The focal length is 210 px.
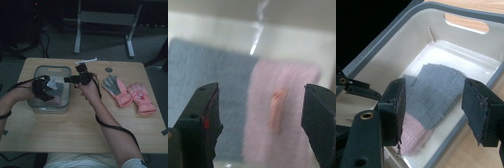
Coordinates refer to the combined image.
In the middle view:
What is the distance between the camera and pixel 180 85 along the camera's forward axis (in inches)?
7.83

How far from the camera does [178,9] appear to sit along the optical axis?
224 millimetres

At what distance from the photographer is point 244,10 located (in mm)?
188

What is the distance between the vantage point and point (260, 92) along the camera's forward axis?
0.546ft

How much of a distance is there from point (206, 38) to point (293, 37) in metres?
0.09

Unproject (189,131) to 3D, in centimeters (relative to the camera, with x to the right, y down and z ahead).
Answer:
(-2.3, 1.7, 7.4)

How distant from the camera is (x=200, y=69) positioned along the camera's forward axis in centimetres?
19.7

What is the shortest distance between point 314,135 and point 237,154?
0.10 m

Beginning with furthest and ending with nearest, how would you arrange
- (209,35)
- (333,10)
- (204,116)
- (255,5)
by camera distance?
(209,35) → (255,5) → (333,10) → (204,116)

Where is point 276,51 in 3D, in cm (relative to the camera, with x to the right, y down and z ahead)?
(2.2, -3.0, 19.7)

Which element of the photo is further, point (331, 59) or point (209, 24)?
point (209, 24)

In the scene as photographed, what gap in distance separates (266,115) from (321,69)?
64 millimetres

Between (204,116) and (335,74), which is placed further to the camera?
(335,74)

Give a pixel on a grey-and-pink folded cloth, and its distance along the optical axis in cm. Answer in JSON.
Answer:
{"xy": [240, 116], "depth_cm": 18.0}

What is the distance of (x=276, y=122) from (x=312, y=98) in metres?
0.07

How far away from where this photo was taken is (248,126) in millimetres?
175

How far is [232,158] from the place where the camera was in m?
0.18

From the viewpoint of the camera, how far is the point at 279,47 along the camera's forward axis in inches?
7.74
